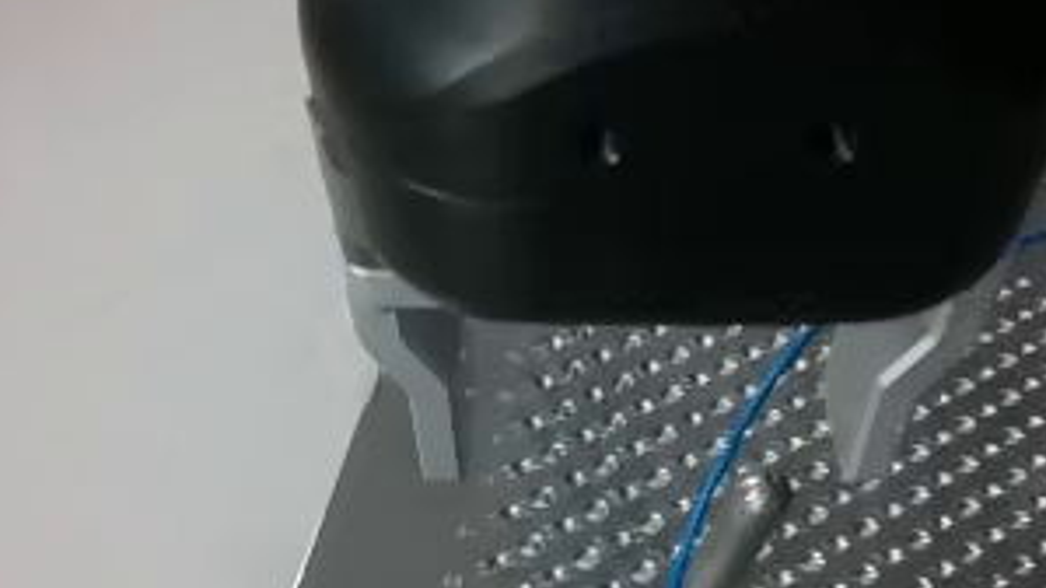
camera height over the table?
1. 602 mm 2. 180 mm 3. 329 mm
3
